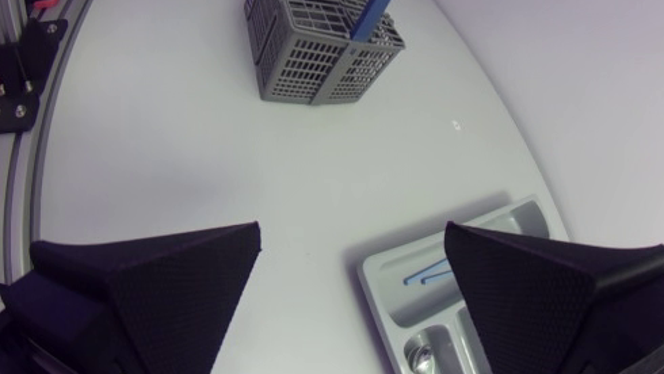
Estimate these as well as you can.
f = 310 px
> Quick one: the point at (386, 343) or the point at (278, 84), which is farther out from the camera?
point at (278, 84)
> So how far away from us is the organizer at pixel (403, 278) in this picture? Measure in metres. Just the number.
0.335
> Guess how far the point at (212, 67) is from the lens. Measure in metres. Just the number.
0.346
